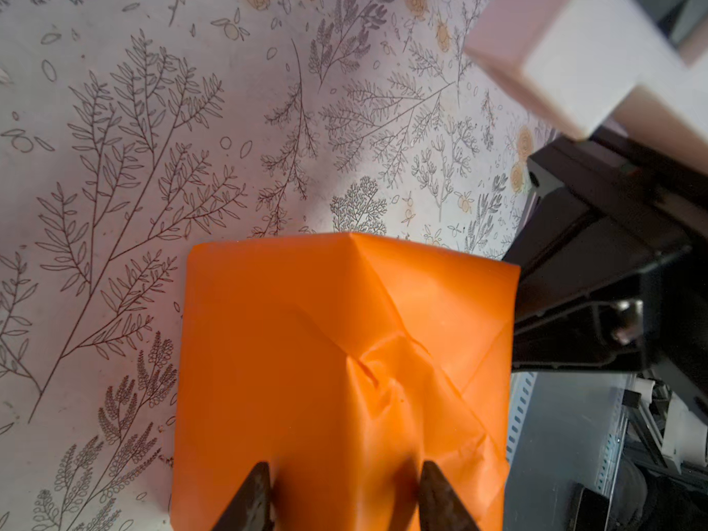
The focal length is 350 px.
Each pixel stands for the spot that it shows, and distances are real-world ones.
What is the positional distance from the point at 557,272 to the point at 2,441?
221 millimetres

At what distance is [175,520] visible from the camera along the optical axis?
0.530ft

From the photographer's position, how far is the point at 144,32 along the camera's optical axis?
0.540 feet

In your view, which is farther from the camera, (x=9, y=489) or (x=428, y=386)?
(x=9, y=489)

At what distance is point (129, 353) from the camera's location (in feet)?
0.526

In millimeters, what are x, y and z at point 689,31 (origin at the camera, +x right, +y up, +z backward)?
(66, 43, -72)

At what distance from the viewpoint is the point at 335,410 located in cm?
7.8

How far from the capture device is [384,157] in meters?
0.265

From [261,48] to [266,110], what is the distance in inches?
1.25

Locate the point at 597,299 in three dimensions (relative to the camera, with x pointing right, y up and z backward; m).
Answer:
(0.080, -0.011, -0.115)

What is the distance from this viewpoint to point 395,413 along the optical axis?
3.23 inches

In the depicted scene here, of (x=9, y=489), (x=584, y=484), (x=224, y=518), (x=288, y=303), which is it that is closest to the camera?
(x=224, y=518)

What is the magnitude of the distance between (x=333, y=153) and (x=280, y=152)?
0.040m

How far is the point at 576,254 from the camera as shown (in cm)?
12.0

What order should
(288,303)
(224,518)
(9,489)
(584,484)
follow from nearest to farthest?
(224,518)
(288,303)
(9,489)
(584,484)

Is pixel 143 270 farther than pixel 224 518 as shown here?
Yes

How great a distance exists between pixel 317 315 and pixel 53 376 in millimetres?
135

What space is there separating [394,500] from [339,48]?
244 mm

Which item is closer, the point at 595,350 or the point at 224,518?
the point at 224,518

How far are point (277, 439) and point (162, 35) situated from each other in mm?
180

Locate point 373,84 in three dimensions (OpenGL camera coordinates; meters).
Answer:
(0.014, 0.121, -0.257)

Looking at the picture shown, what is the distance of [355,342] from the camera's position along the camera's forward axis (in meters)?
0.078

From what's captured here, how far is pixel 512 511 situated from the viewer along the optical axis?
40.3 centimetres
